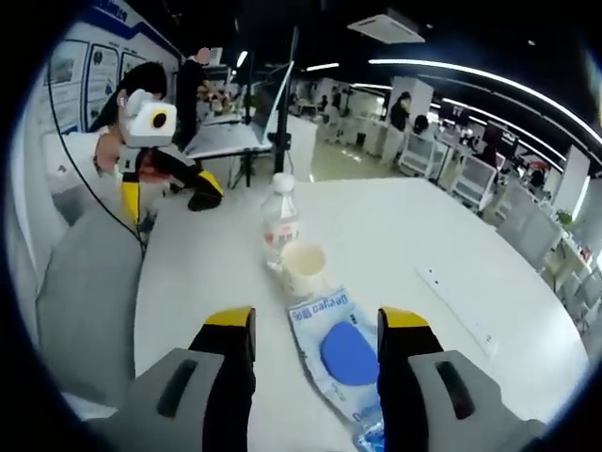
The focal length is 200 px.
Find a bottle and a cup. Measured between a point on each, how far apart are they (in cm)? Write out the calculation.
Bottle: at (278, 209), depth ≈ 29.1 cm
Cup: at (304, 259), depth ≈ 29.2 cm
Gap in the image plane ≈ 8.3 cm
Depth gap = 29.2 − 29.1 = 0.1 cm
Distance = √(gap in the image plane² + depth gap²) = √(8.3² + 0.1²) = 8.3 cm
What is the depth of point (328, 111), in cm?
467.0
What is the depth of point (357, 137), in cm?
440.8
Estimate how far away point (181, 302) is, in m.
0.264
